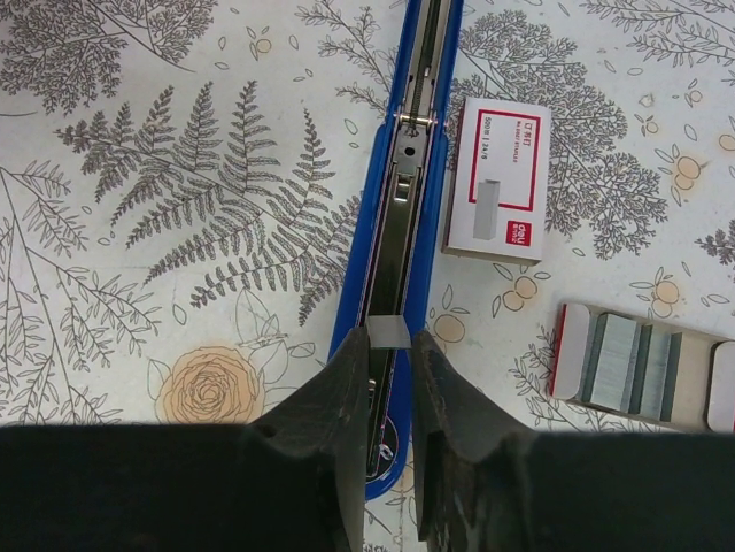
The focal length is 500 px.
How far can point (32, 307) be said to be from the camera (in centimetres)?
20.8

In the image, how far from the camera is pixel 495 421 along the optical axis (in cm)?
8.0

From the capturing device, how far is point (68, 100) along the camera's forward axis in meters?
0.230

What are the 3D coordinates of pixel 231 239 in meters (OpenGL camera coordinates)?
(-0.057, 0.015, -0.212)

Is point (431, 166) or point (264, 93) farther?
point (264, 93)

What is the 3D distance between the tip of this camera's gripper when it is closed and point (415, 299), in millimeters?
43

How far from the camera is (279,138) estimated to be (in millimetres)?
223

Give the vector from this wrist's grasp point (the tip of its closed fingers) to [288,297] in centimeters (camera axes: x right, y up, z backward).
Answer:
(-3.9, 1.1, -5.7)

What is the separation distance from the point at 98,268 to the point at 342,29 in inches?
6.02

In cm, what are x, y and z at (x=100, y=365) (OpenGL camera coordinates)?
(-10.6, -3.5, -20.2)

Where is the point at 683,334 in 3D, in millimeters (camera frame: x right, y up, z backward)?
(131, -24, -197)

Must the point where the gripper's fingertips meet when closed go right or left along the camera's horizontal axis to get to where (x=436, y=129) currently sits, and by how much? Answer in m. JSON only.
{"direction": "right", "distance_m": 0.020}

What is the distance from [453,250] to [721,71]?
161mm

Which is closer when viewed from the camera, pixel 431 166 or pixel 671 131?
pixel 431 166

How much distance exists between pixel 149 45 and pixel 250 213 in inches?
3.84

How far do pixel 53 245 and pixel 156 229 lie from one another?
4.3 centimetres

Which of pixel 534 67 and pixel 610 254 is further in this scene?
pixel 534 67

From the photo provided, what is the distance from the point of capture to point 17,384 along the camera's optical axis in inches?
7.90

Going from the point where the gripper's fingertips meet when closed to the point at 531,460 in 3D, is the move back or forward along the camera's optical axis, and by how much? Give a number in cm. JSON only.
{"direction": "back", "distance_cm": 11.7}

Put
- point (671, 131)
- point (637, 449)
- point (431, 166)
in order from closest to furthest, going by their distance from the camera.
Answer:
1. point (637, 449)
2. point (431, 166)
3. point (671, 131)

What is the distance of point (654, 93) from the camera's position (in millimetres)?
224

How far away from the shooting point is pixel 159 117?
0.226 m

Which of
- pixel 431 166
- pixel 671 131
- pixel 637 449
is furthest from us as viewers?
pixel 671 131

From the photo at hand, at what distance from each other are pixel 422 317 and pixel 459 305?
0.067ft

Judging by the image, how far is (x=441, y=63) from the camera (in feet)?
0.654

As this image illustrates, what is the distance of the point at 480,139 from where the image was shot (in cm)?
20.7
